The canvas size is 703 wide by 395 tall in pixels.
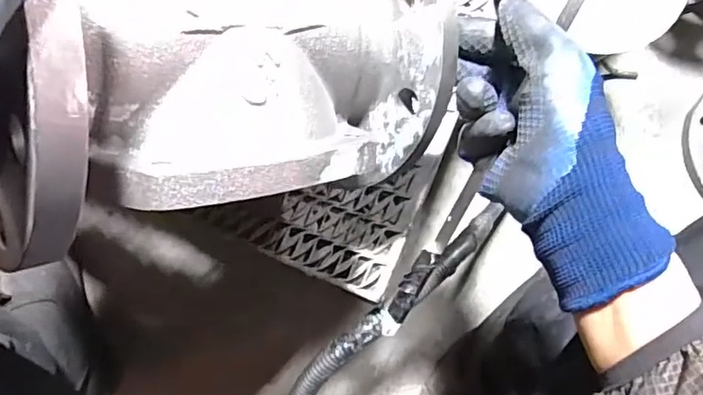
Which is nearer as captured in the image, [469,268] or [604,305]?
[604,305]

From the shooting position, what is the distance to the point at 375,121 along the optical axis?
0.358 m

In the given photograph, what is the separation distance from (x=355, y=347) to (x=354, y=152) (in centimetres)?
22.2

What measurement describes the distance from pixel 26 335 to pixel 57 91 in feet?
1.150

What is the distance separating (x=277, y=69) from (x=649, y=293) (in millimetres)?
211

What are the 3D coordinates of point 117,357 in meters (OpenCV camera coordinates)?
(-0.244, 0.168, 0.634)

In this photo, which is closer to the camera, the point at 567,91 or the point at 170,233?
the point at 567,91

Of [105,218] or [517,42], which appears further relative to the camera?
[105,218]

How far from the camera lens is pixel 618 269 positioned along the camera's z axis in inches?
9.95

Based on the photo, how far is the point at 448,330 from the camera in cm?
66.1

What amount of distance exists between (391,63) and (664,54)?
1.707 feet

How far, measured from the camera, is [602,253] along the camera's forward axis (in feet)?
0.846

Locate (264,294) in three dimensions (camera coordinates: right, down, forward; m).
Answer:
(-0.096, 0.109, 0.661)

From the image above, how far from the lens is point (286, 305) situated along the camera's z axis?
65.7 cm

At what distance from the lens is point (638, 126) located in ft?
2.233

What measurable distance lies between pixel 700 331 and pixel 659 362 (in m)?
0.024

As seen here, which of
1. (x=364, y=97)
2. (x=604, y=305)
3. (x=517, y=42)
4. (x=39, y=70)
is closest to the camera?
(x=39, y=70)

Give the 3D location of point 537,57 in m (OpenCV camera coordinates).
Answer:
(0.097, -0.073, 0.277)

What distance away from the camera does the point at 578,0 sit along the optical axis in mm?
290

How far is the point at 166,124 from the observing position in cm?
26.3

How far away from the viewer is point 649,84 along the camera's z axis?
2.201 ft

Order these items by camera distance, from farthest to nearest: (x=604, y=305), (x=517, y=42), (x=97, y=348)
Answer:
(x=97, y=348), (x=517, y=42), (x=604, y=305)

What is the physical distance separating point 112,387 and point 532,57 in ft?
1.825
